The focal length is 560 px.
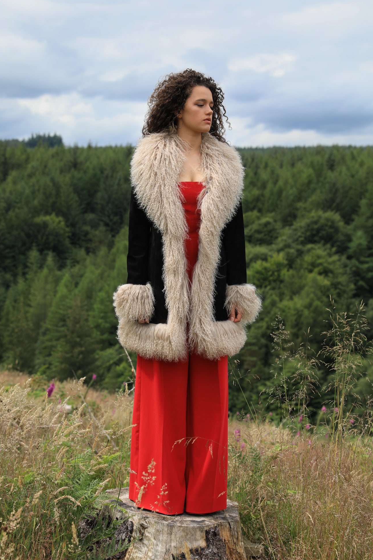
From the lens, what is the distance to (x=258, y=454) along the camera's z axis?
3.28 meters

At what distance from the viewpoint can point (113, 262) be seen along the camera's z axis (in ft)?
235

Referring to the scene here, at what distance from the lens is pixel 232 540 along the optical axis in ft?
9.31

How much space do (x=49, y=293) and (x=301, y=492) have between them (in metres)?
61.7

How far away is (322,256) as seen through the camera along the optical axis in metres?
49.6

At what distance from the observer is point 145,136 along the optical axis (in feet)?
10.5

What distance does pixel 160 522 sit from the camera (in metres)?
2.78

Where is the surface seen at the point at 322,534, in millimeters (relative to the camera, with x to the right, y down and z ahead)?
(651, 1215, 2654)

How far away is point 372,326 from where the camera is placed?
38231 mm

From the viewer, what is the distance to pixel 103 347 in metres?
50.8

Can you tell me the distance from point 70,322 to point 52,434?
44.4 meters

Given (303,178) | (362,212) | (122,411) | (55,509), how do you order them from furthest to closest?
(303,178), (362,212), (122,411), (55,509)

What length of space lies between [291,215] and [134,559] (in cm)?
6983

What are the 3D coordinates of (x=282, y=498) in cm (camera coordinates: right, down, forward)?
(51, 115, 294)

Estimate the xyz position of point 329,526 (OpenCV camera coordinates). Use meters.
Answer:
(0.68, 1.18, 2.66)

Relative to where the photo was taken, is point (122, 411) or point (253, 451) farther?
point (122, 411)

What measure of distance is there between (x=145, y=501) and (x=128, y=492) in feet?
1.19

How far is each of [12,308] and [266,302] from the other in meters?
30.7

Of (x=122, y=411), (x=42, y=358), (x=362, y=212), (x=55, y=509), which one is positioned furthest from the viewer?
(x=362, y=212)

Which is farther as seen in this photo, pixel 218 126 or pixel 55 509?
pixel 218 126

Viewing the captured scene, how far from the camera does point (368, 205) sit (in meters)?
62.6

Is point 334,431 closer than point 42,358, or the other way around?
point 334,431

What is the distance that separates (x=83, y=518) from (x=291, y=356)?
1.45m
